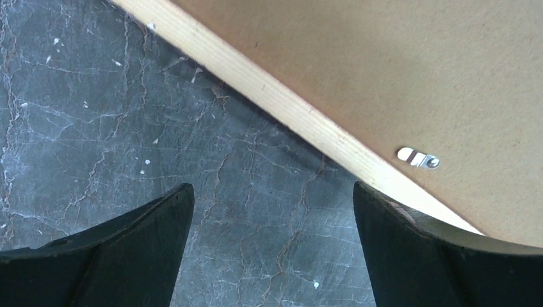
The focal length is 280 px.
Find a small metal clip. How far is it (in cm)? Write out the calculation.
Pixel: (419, 159)
Endpoints: (397, 152), (438, 165)
Span in pixels = sqrt((438 - 397)^2 + (165 - 152)^2) = 43 px
Actual span: about 2.5 cm
Depth = focal length * actual span / span in pixels = 280 * 2.5 / 43 = 16.3 cm
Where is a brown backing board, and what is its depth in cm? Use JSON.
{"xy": [419, 70], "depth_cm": 14.0}
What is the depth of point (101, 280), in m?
0.069
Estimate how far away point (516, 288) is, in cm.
5.2
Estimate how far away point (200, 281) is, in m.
0.181
